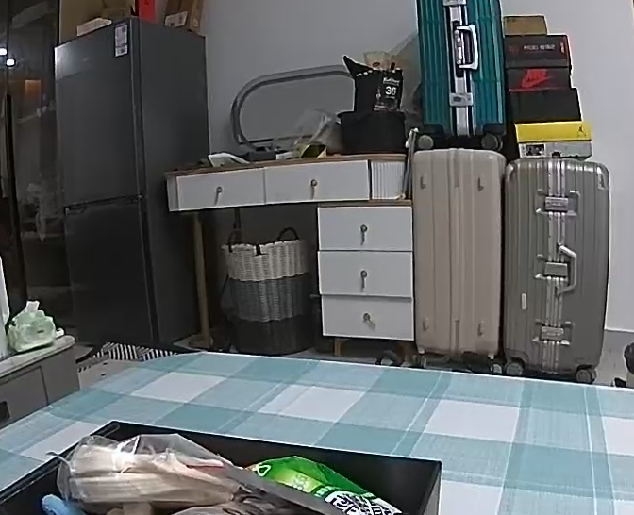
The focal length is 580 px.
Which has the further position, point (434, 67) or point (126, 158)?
point (126, 158)

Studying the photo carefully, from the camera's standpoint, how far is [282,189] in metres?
2.136

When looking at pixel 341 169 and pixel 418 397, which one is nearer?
pixel 418 397

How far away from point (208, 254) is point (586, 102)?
1.714m

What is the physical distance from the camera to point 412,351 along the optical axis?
2.049 m

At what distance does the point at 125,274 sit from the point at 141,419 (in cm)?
207.3

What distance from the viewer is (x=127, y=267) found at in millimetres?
2434

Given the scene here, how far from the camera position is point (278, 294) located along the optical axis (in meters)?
2.214

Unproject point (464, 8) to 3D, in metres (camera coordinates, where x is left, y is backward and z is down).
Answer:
(-0.491, -1.832, -0.885)

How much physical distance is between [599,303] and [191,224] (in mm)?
1670

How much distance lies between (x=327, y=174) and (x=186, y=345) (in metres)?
0.963

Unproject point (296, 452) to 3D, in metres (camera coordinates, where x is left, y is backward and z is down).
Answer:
(0.009, -0.256, 0.089)

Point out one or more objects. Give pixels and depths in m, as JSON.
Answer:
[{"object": "green packet", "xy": [318, 482], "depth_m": 0.203}]

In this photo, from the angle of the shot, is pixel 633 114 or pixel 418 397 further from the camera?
pixel 633 114

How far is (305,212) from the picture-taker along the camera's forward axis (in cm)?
243.3

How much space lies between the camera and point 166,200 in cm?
242.2

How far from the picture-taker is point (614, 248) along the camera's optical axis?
2134 millimetres

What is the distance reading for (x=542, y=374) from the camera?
71.40 inches
